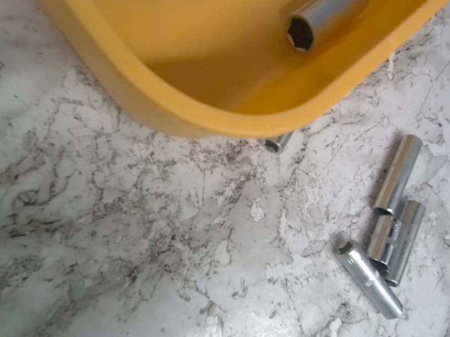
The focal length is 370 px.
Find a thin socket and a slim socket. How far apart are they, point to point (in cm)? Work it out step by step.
Thin socket: pixel (341, 3), depth ≈ 17.5 cm
Slim socket: pixel (356, 263), depth ≈ 18.2 cm
Gap across the image ≈ 11.7 cm
Depth gap = 18.2 - 17.5 = 0.7 cm
Total distance = √(gap across the image² + depth gap²) = √(11.7² + 0.7²) = 11.7 cm
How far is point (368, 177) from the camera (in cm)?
20.2
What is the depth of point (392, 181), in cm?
19.7
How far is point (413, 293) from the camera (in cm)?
20.9
